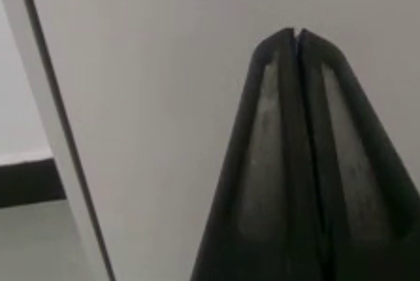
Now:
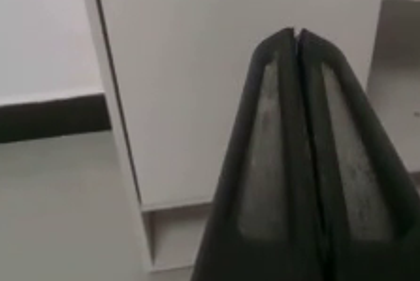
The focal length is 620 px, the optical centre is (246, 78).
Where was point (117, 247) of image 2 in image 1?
out of view
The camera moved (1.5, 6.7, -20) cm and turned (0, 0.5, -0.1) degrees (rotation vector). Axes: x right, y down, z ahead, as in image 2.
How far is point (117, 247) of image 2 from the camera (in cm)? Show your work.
Same point in image 1: out of view, so can't triangulate
Estimated depth: about 82.3 cm
